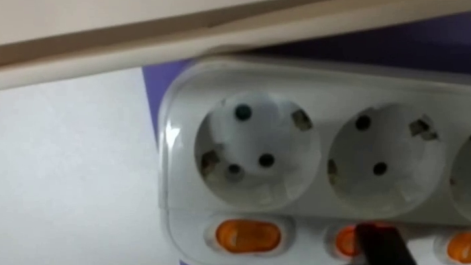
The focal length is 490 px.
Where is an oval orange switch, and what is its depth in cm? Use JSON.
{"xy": [243, 236], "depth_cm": 16.2}
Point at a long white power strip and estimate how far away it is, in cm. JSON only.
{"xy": [311, 146], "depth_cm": 15.5}
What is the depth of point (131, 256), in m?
0.207
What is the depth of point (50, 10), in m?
0.161
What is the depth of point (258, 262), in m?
0.169
